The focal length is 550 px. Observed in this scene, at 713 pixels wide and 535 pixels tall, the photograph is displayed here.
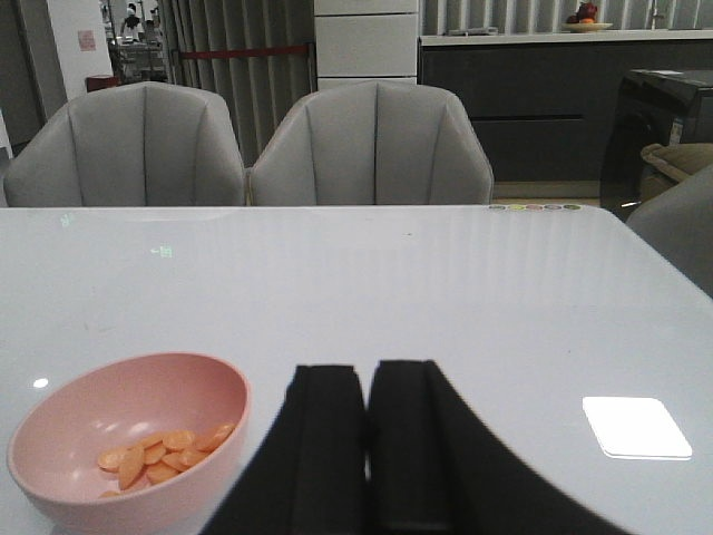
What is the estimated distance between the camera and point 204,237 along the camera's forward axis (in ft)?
2.56

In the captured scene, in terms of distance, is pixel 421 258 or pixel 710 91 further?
pixel 710 91

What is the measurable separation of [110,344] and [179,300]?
0.10 m

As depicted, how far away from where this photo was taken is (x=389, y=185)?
45.46 inches

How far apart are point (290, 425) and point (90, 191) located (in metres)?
1.22

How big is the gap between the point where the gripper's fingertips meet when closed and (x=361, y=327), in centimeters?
41.8

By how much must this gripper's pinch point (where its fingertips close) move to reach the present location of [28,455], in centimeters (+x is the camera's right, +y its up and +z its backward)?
(-18.6, -8.1, -19.5)

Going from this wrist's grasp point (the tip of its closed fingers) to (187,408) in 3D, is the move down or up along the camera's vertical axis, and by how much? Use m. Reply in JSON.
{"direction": "down", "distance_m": 0.076}

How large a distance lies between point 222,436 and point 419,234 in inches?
18.20

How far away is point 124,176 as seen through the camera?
1188 millimetres

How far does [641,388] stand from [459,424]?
0.41m

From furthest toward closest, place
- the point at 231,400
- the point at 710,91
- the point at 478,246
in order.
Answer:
1. the point at 710,91
2. the point at 478,246
3. the point at 231,400

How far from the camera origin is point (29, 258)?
0.73m

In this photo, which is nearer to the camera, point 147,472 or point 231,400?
point 147,472

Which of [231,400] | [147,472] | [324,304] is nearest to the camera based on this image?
[147,472]

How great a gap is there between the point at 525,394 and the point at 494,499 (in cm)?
38.8

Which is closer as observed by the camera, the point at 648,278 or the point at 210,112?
the point at 648,278

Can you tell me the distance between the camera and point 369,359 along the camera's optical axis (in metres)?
0.48

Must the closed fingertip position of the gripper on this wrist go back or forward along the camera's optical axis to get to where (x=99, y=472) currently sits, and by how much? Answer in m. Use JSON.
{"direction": "forward", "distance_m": 0.232}

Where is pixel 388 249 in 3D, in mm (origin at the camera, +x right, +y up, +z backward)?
(46, 7, -718)

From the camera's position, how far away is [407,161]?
112.8 centimetres

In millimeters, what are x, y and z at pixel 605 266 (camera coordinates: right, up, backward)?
(297, -14, -649)

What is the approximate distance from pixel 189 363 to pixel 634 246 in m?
0.58

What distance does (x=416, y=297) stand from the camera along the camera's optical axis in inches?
23.18

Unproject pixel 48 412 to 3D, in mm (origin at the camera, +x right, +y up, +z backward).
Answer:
(-188, -98, -341)

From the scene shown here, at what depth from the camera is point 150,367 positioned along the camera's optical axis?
0.39 meters

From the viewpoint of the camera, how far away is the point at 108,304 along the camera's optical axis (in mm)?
594
